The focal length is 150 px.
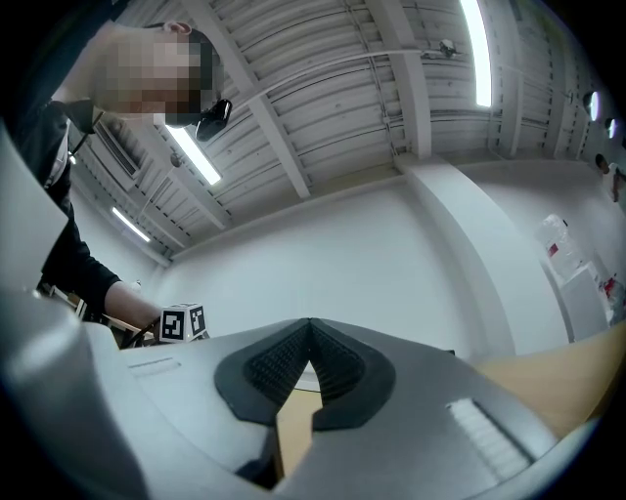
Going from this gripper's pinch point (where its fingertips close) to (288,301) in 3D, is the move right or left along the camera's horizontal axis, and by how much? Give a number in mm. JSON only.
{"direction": "left", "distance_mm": 231}

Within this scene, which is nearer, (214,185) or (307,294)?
(307,294)

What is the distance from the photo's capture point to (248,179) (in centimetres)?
195.5

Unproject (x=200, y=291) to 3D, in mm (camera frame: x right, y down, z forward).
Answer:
(-1792, 682, 1939)

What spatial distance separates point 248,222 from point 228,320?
1.451m

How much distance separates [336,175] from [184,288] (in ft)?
10.721

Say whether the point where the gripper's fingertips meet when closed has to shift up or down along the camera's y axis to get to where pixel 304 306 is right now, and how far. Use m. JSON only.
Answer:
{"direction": "down", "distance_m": 0.443}

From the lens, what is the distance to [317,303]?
118.5 centimetres

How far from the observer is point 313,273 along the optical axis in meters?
1.354

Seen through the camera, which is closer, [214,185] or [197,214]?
[214,185]

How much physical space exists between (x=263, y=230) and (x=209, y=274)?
1.146 metres

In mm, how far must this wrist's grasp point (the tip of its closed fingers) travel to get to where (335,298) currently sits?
1112

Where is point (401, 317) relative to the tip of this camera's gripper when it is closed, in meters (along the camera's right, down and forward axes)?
(0.606, 0.425, 0.765)

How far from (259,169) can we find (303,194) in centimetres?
74.1

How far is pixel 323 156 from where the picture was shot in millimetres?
1716

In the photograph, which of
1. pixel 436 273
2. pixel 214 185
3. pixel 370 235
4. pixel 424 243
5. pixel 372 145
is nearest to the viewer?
pixel 436 273

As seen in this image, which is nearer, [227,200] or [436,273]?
[436,273]

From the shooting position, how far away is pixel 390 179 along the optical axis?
1.564 m

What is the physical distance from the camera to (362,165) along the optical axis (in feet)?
5.831

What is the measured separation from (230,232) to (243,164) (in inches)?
46.13

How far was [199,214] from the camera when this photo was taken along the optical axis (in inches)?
97.15

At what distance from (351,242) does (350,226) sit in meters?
0.212

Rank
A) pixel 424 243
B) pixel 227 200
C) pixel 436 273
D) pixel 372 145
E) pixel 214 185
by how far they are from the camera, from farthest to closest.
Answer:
1. pixel 227 200
2. pixel 214 185
3. pixel 372 145
4. pixel 424 243
5. pixel 436 273

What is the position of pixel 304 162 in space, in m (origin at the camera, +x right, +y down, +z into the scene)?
(-0.123, -1.133, 1.788)

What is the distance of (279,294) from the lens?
1379mm

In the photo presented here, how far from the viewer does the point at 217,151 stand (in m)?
1.595

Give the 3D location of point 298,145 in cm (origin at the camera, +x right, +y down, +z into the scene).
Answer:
(-18.8, -127.1, 161.4)
